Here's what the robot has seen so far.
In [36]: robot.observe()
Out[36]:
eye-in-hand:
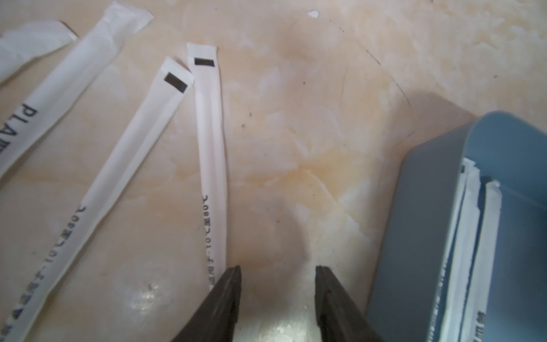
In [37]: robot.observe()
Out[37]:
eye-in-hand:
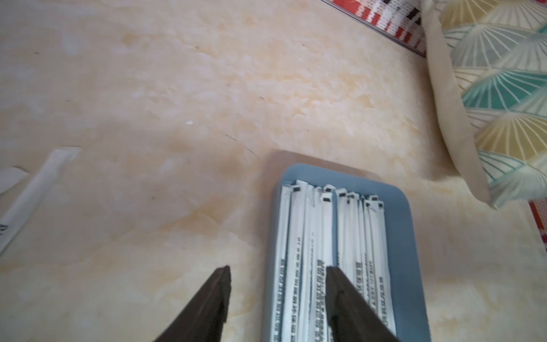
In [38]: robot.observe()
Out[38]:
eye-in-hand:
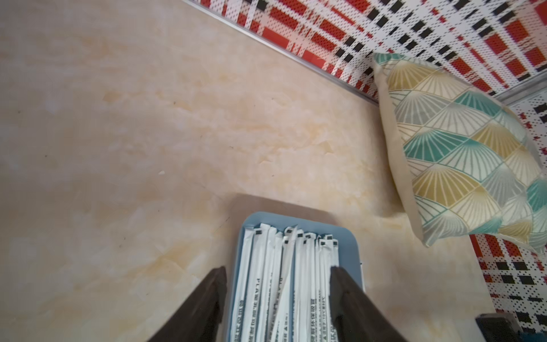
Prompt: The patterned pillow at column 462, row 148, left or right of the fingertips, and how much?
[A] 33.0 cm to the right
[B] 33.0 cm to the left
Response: [A]

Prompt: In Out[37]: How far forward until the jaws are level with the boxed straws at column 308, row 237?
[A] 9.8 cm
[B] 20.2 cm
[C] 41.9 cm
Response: [A]

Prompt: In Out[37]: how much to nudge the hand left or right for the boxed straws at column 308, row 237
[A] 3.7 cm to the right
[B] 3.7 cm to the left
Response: [A]

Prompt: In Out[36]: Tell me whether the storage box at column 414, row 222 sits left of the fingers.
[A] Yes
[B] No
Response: [B]

